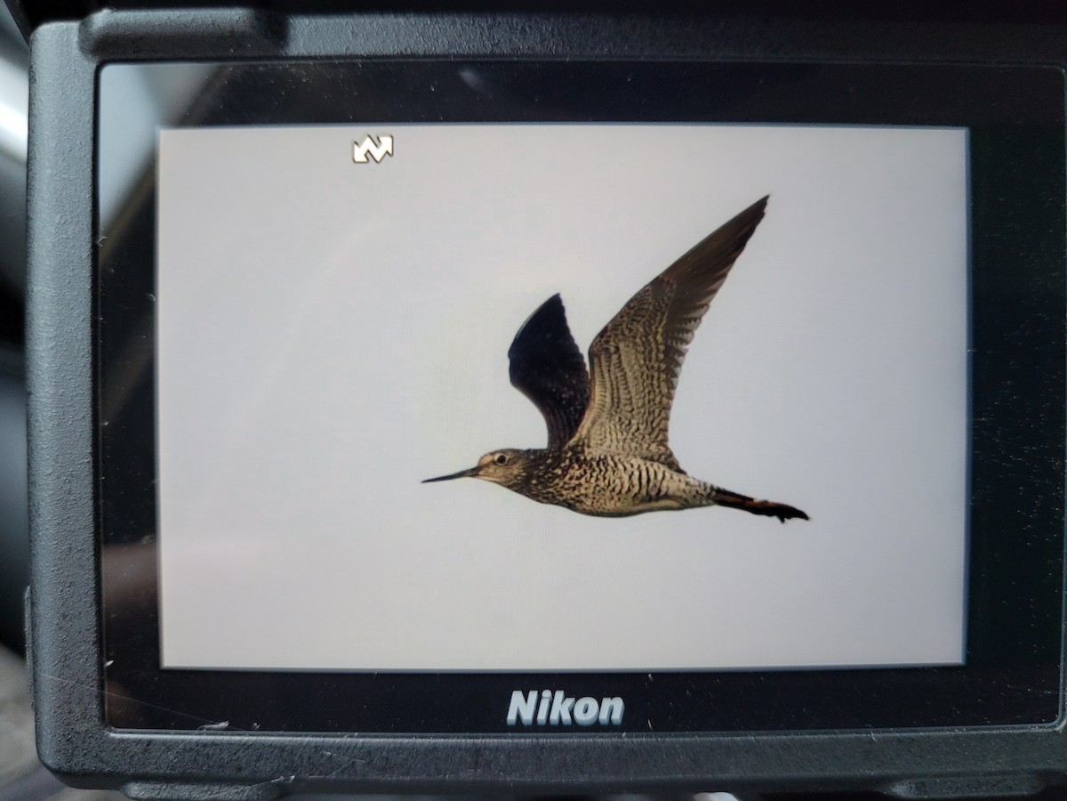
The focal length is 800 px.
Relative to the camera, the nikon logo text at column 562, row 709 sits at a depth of 0.066 m.
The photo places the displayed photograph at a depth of 0.065 m.
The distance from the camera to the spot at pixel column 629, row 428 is 0.065 m.
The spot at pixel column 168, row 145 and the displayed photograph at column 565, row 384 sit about 0.038 m from each other.
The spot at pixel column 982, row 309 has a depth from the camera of 0.066 m.
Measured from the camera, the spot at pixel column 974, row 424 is 0.066 m away.
